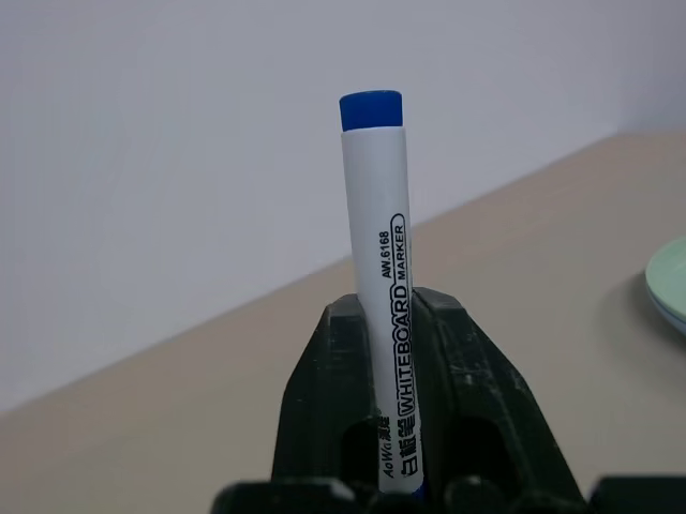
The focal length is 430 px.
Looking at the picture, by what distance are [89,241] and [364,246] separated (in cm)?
57.7

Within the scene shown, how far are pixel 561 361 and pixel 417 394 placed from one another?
0.908 ft

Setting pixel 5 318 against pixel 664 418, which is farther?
pixel 5 318

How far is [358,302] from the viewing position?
0.093m

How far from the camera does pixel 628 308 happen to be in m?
0.348

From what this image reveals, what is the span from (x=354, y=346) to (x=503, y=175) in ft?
2.514

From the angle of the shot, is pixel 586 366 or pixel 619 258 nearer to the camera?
pixel 586 366

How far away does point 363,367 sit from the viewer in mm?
67

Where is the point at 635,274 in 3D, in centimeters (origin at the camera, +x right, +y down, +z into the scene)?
(27.0, 1.0, 38.8)

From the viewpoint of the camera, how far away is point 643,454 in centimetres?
23.7

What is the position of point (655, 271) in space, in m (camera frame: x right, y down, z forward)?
(0.262, 0.007, 0.351)

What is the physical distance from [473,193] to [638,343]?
1.551ft

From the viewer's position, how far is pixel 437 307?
0.081 metres

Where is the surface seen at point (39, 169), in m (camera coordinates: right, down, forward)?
(-0.377, -0.117, 0.517)

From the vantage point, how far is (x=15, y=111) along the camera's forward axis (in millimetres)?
495

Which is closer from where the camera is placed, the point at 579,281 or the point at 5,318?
the point at 579,281

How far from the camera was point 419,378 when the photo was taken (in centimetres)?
8.7

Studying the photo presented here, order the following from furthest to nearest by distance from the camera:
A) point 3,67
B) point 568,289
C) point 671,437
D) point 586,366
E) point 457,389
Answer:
point 3,67 > point 568,289 > point 586,366 > point 671,437 > point 457,389

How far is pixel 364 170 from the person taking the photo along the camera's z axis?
0.286 feet

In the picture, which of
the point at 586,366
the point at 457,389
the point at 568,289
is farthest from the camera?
the point at 568,289

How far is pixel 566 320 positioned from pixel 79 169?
1.901ft

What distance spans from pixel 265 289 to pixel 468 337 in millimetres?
601

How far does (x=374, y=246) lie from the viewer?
91mm
